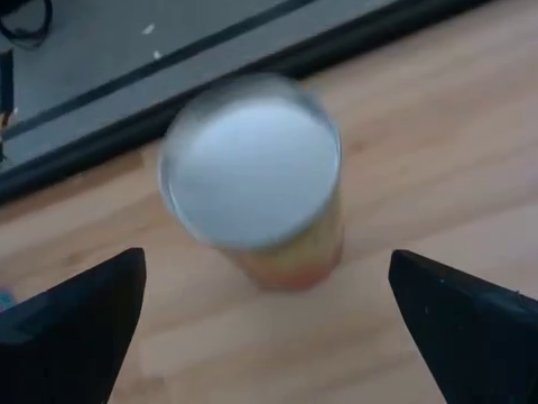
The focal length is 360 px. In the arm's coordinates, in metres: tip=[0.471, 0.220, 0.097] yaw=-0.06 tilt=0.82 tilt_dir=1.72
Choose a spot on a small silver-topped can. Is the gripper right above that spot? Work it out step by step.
Small silver-topped can: pixel (250, 161)
Spot straight below the gripper: (299, 316)
Error right in the image ≈ -0.006 m
Error up in the image ≈ 0.038 m
Image right, in the arm's axes = (cos(yaw), sin(yaw)) = (cos(-0.06), sin(-0.06)) = (0.998, -0.060)
Image up, in the arm's axes = (-sin(yaw), cos(yaw)) = (0.060, 0.998)
Move = error right × image right + error up × image up = -0.006 × (0.998, -0.060) + 0.038 × (0.060, 0.998) = (-0.004, 0.038) m
Goal = tip + move = (0.471, 0.220) + (-0.004, 0.038) = (0.467, 0.258) m
Length of the move = √((-0.004)² + 0.038²) = 0.038 m
Lined up (within 0.02 m)? 0.038 ≥ 0.02, so no
